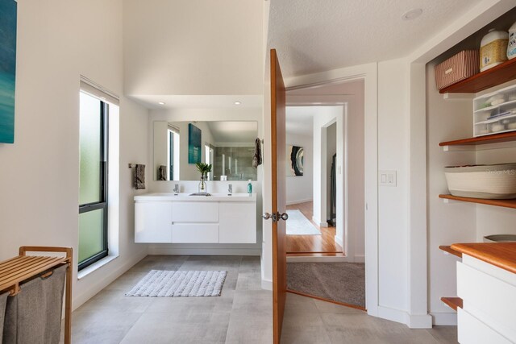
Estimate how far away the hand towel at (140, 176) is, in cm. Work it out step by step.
Opposite edges: (139, 164), (139, 189)
True size: about 32.3 cm
Size in pixels = 189 - 164 = 25 px
Focal length: about 240 px
Distance from the camera = focal length * true size / size in pixels = 240 * 32.3 / 25 = 310.1 cm
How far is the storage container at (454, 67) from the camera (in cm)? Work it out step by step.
Opposite edges: (435, 77), (479, 58)
True size: about 31.2 cm
Size in pixels = sqrt((479 - 435)^2 + (77 - 58)^2) = 48 px
Distance from the camera = focal length * true size / size in pixels = 240 * 31.2 / 48 = 156.0 cm
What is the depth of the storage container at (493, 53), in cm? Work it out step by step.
Opposite edges: (492, 28), (489, 68)
True size: about 22.4 cm
Size in pixels = sqrt((492 - 489)^2 + (68 - 28)^2) = 40 px
Distance from the camera = focal length * true size / size in pixels = 240 * 22.4 / 40 = 134.4 cm
